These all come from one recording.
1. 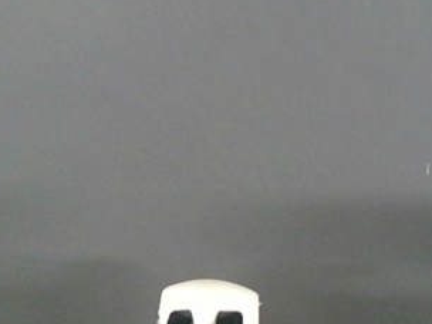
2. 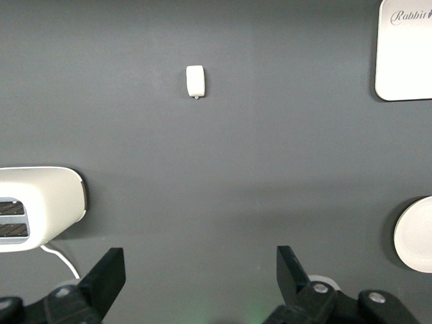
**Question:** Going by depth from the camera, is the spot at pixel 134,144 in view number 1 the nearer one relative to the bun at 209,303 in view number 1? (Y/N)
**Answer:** N

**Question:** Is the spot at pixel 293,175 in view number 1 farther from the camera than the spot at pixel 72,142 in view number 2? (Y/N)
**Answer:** N

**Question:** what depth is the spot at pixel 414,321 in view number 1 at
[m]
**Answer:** 0.289

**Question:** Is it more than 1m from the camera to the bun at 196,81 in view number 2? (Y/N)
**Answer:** N

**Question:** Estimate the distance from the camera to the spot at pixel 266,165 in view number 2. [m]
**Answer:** 0.604

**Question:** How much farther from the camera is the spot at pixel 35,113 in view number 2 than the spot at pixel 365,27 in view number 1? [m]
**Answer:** 0.315

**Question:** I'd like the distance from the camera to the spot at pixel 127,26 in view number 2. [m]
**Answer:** 0.548

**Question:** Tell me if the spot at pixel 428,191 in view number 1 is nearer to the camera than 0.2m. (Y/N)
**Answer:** N

